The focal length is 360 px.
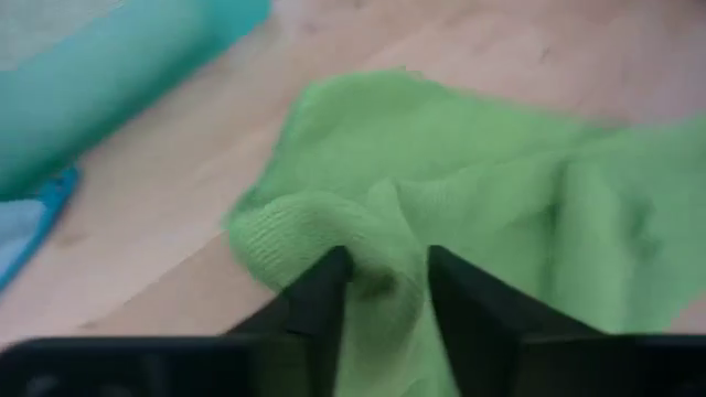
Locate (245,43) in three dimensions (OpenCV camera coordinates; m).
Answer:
(-0.084, -0.119, 0.268)

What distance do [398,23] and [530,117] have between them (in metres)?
0.128

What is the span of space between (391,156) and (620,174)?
143 millimetres

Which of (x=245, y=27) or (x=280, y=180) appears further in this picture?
(x=245, y=27)

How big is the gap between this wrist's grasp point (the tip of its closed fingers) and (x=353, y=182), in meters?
0.109

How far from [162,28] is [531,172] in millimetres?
243

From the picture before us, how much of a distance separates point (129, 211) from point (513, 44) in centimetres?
30.0

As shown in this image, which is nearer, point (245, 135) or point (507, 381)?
point (507, 381)

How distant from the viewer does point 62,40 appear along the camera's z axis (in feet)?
0.592

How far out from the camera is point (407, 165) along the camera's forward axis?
0.220 meters

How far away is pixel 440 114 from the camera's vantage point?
0.787ft

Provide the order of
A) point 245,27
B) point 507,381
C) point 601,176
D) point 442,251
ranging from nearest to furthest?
point 507,381
point 442,251
point 601,176
point 245,27

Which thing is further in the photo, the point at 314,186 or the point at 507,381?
the point at 314,186

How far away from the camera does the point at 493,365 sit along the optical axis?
0.066 meters

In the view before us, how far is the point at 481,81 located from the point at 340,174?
136 mm

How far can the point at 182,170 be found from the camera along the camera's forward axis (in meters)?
0.220

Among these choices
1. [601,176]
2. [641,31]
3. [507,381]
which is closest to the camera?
[507,381]

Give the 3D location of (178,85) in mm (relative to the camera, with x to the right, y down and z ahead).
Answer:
(-125, -81, 249)

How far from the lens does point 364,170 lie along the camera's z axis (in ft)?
0.713

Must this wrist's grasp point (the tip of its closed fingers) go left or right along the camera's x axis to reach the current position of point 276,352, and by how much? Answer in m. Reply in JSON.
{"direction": "left", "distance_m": 0.019}

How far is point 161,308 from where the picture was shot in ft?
0.609

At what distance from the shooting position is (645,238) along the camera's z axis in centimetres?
20.3

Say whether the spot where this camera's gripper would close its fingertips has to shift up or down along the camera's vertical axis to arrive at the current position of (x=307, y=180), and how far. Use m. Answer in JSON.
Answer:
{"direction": "up", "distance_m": 0.032}

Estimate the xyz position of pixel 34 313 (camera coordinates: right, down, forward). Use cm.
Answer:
(-16.4, 5.7, 18.1)

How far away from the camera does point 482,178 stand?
21.0 cm

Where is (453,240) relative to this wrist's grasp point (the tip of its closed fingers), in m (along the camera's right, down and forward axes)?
(0.044, 0.003, 0.089)

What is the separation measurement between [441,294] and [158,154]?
205 millimetres
